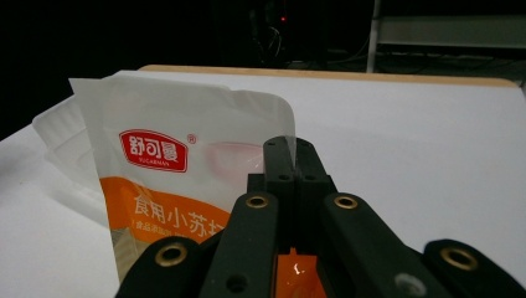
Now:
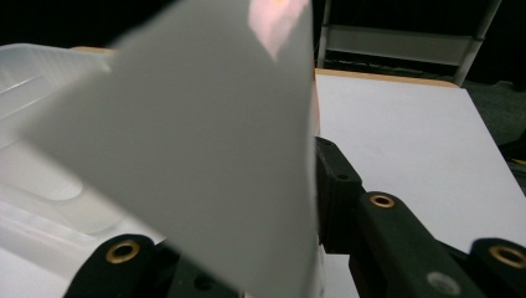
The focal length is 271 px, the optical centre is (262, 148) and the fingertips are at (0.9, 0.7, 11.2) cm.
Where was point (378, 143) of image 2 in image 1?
[414, 149]
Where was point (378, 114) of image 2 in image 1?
[418, 119]
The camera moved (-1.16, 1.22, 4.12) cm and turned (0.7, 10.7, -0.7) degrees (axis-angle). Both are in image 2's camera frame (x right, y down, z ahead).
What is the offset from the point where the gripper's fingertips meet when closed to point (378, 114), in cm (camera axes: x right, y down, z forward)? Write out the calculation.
In image 1: (418, 119)
Lens distortion: small
Without the rotation = (418, 119) rotated by (-0.7, -10.7, 0.7) degrees = (357, 126)
Parallax in x = 357 - 378 = -21 px
Pixels from centre = 357 - 262 = 95 px
Depth = (focal length * move right - pixels from centre * move ahead) / parallax = (271 * (-1.16) - 95 * 4.12) / (-21) = (-314.36 - 391.4) / (-21) = -705.76 / (-21) = 33.6 cm
Right of the camera = (x - centre x) * depth / focal length = (378 - 262) * 33.6 / 271 = 14.4 cm
Down from the camera = (y - centre y) * depth / focal length = (114 - 148) * 33.6 / 271 = -4.2 cm
From the fingertips = (right, down, depth) - fingertips = (14.4, -4.2, 33.6) - (0.9, 0.7, 11.2) = (13.5, -4.9, 22.4) cm
If I closed now, would that point be between the fingertips? no
